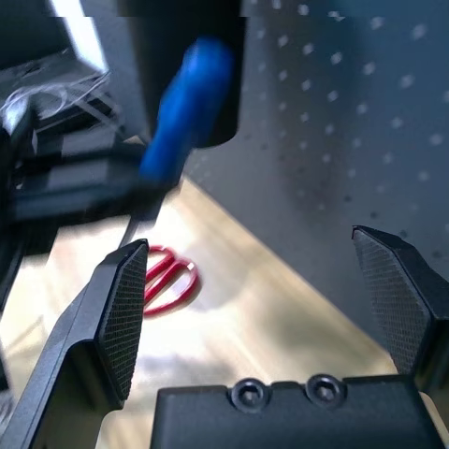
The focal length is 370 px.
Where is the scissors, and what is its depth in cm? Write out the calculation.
Position in the image: (166, 270)
Edge pixels: (171, 309), (175, 252)
Size in pixels = √((175 - 171)² + (309 - 252)²) = 57 px
Actual size ≈ 6.4 cm
Distance = focal length · actual size / size in pixels = 370 · 6.4 / 57 = 41.5 cm
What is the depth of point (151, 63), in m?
0.184
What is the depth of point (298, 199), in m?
0.311
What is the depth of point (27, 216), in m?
0.167
